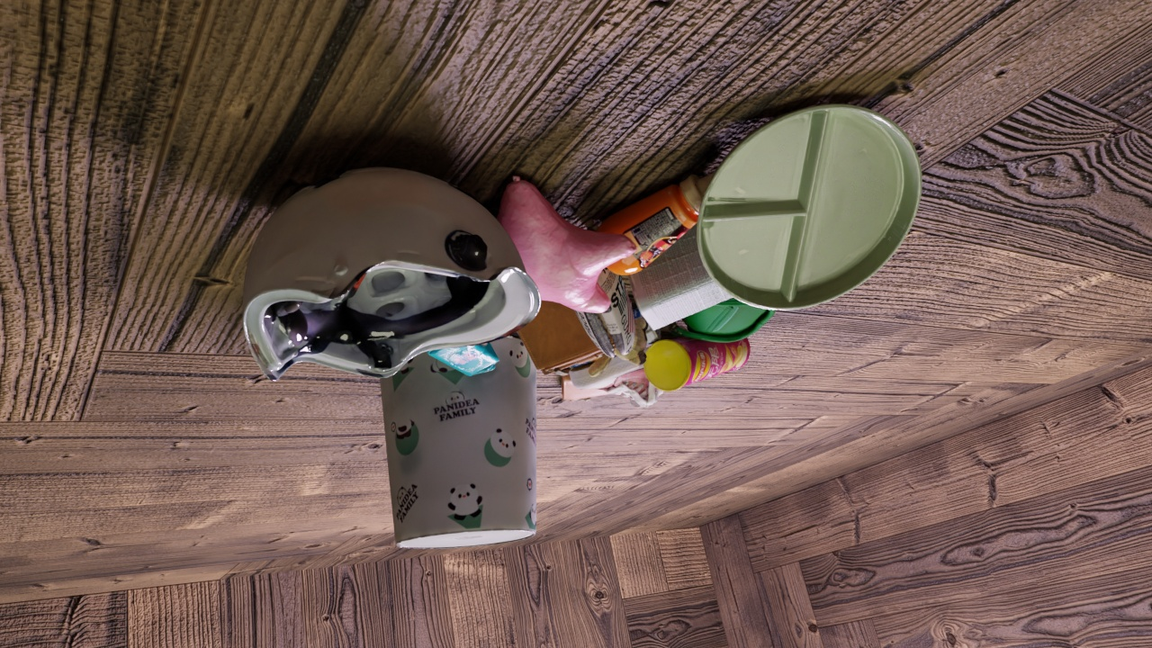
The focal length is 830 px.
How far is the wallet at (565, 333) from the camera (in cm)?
103.4
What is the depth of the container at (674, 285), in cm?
95.7
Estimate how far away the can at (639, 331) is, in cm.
115.4
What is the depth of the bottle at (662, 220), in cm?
85.9
